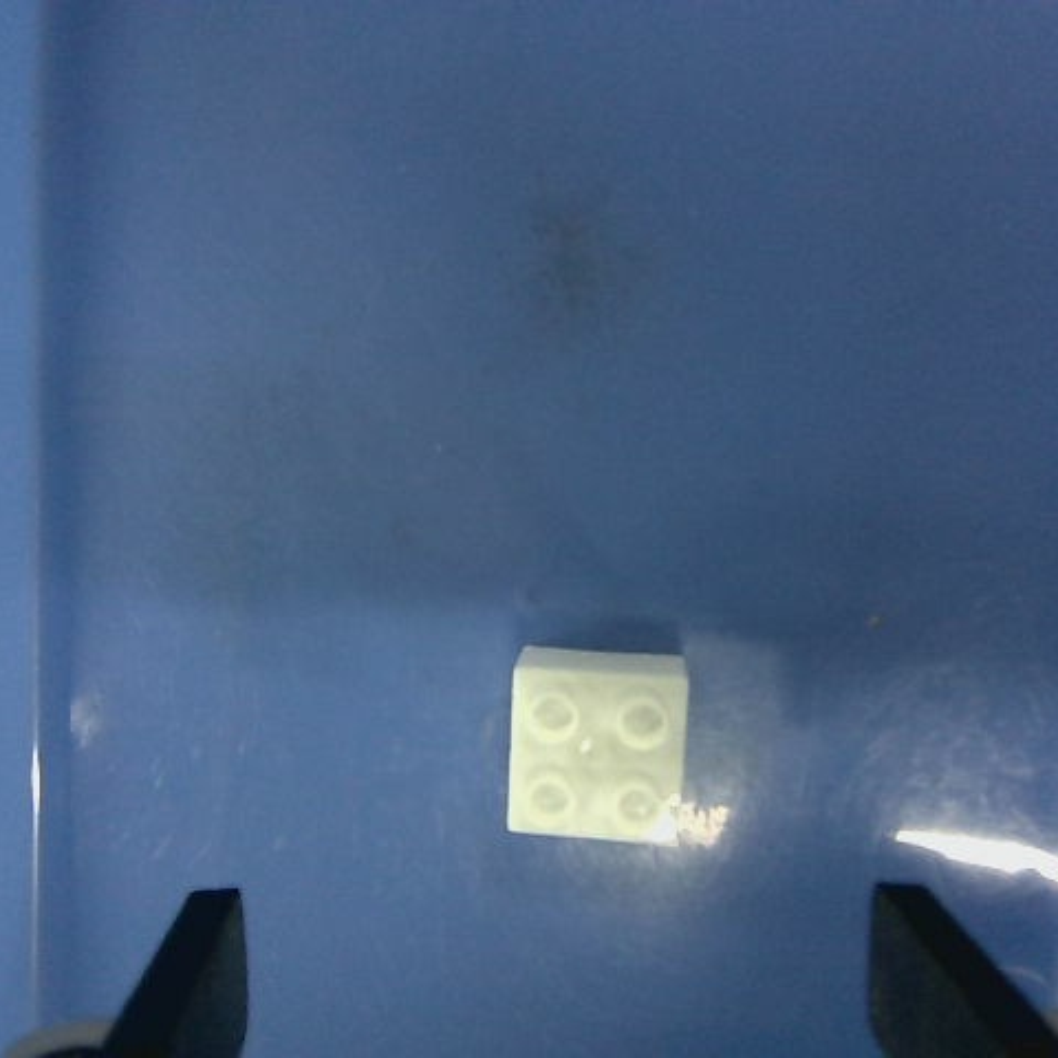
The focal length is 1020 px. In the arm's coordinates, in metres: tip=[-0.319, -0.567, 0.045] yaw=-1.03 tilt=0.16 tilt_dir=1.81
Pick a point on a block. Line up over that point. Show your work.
Block: pixel (596, 717)
Where the gripper would land: (576, 822)
Offset right in the picture ≈ 0.004 m
Offset up in the picture ≈ 0.020 m
Picture right, in the arm's axes = (cos(yaw), sin(yaw)) = (cos(-1.03), sin(-1.03)) = (0.515, -0.857)
Picture up, in the arm's axes = (-sin(yaw), cos(yaw)) = (0.857, 0.515)
Move = offset right × picture right + offset up × picture up = 0.004 × (0.515, -0.857) + 0.020 × (0.857, 0.515) = (0.019, 0.007) m
New position = tip + move = (-0.319, -0.567) + (0.019, 0.007) = (-0.300, -0.560) m
Length of the move = √(0.019² + 0.007²) = 0.02025 m
Lined up before the move (within 0.02 m)? 0.02025 ≥ 0.02, so no
